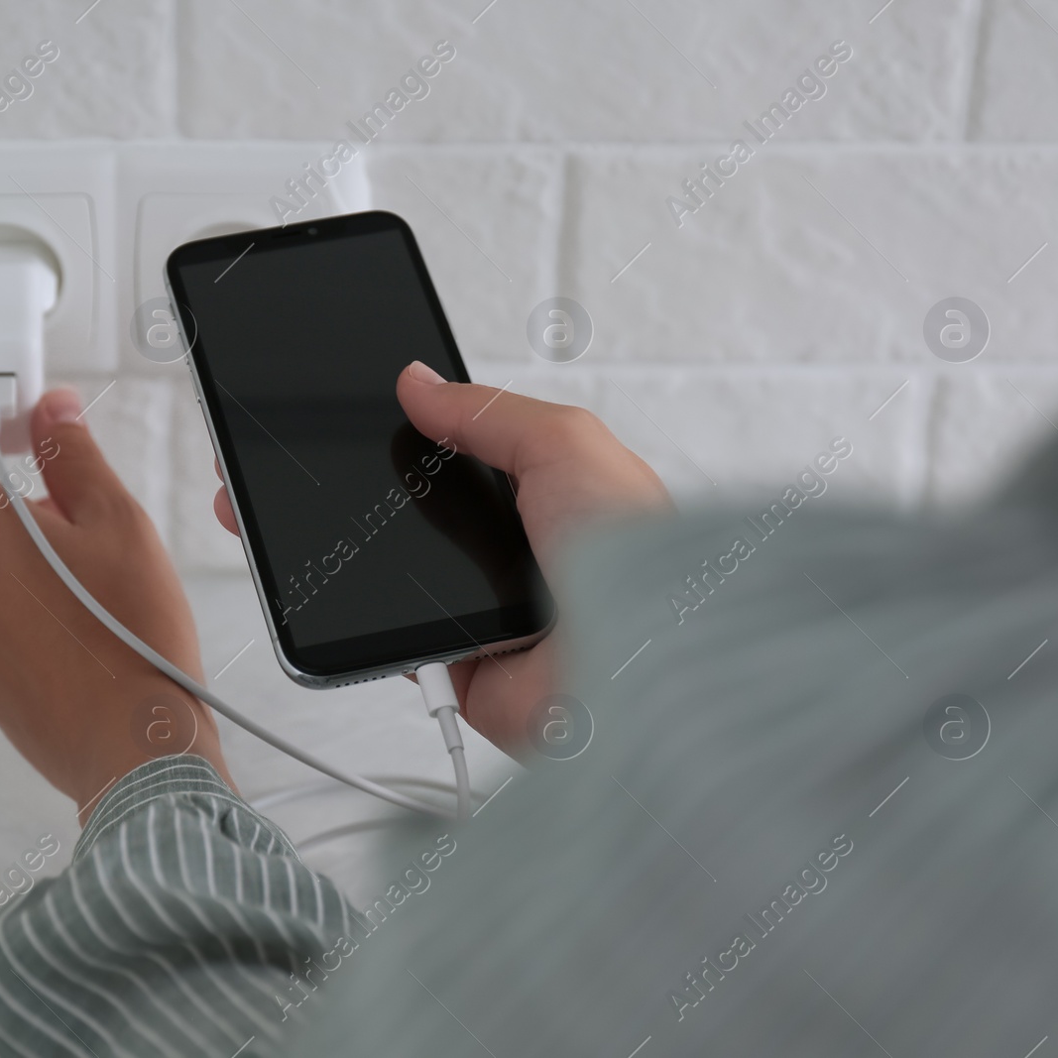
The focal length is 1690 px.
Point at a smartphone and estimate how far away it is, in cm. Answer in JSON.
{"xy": [351, 454], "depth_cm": 49.3}
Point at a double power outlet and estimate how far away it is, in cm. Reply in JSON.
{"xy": [75, 224], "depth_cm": 53.2}
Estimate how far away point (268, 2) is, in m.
0.521
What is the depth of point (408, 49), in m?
0.533
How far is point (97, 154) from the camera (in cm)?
53.0
